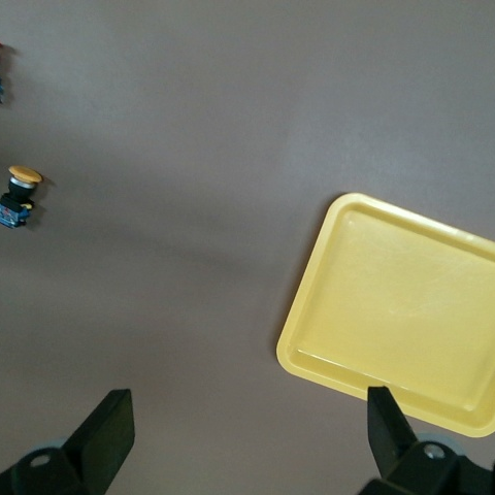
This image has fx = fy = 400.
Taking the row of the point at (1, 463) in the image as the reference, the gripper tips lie above it.
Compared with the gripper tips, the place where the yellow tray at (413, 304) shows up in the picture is higher.
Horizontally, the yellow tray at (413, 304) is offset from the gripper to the right.
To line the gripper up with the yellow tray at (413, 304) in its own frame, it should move 205 millimeters right and 63 millimeters down.
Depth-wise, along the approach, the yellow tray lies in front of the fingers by 386 millimeters.
